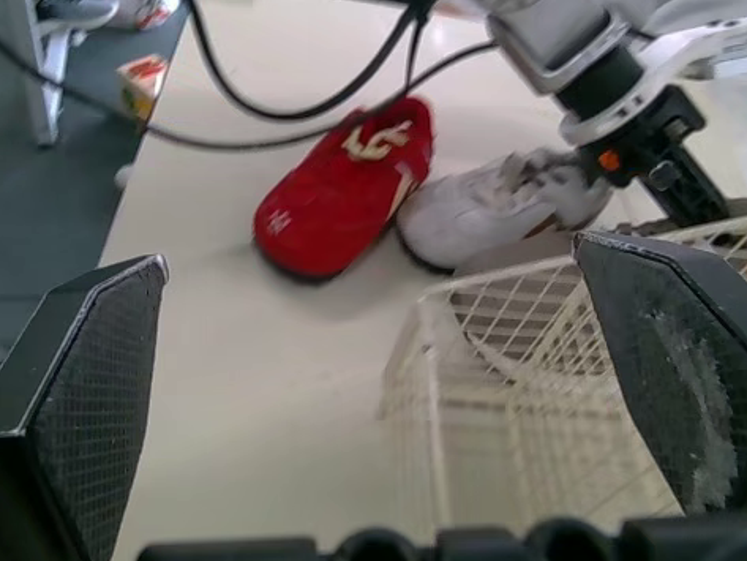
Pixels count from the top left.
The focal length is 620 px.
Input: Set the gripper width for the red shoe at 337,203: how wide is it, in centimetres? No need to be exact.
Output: Maybe 7cm.
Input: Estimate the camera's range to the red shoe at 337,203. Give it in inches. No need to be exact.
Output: Approximately 15in.
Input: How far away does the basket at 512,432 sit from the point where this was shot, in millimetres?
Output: The depth is 349mm.
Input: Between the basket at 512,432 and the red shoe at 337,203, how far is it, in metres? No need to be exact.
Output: Estimated: 0.17m.
